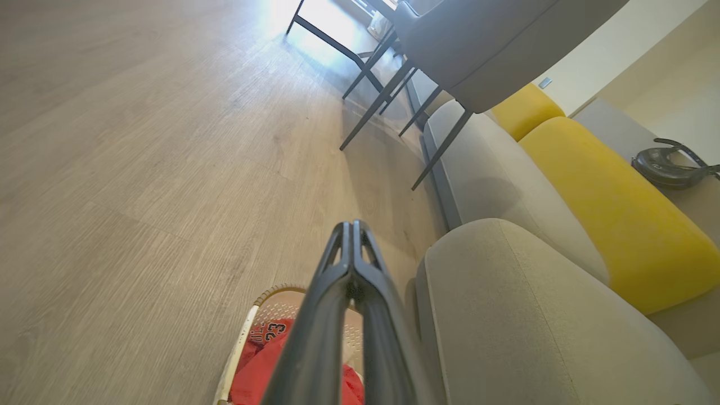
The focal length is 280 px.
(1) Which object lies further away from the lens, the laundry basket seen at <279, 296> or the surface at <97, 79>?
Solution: The surface at <97, 79>
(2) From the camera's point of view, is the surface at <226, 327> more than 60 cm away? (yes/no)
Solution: No
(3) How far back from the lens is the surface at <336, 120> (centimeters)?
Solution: Approximately 127.3 cm
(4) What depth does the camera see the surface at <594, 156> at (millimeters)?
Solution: Approximately 1467 mm
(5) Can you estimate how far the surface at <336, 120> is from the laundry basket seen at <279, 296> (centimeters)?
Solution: Approximately 97.6 cm
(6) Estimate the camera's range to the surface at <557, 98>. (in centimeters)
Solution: Approximately 231.6 cm
